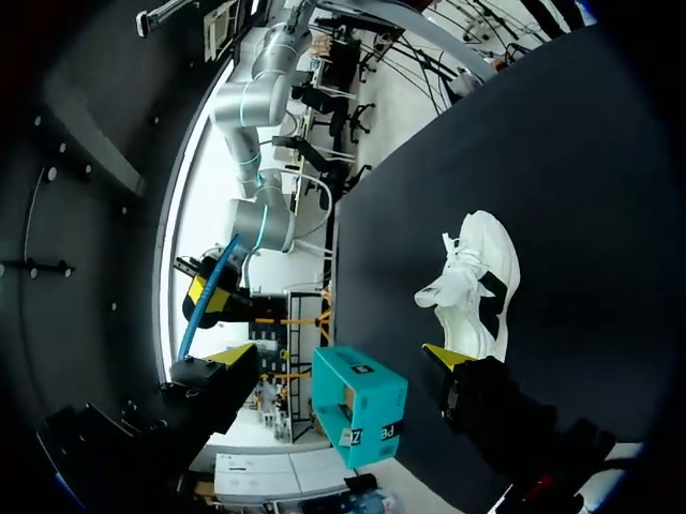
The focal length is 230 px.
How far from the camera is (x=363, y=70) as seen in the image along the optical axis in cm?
287.3

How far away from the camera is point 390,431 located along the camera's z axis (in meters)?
0.486

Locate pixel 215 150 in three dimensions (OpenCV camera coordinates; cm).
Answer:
(-207.0, -186.2, 300.5)

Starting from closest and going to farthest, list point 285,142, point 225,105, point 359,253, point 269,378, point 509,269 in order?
point 509,269 → point 225,105 → point 359,253 → point 269,378 → point 285,142

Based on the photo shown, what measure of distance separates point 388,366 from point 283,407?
2971mm

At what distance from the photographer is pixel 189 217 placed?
2831mm

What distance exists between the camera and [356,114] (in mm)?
2724

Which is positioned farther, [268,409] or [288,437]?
[268,409]

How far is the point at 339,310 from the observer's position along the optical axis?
1.033m

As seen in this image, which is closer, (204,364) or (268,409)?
(204,364)

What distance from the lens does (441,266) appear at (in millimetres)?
470

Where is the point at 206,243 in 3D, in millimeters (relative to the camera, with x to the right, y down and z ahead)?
(-1983, -281, 2914)

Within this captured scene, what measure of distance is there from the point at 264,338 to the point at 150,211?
2446 mm

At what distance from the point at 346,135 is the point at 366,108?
2.340ft

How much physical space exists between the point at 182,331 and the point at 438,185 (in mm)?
3657

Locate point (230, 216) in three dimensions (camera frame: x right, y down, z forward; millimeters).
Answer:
(-229, -95, 426)

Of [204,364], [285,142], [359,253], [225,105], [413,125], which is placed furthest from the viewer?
[285,142]

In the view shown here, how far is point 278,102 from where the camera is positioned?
1.304 ft

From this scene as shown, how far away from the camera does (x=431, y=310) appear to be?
487mm

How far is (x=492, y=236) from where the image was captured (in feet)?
0.985

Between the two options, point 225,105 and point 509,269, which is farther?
point 225,105

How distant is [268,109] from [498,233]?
51.5 centimetres

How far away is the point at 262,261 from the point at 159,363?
7.266 feet
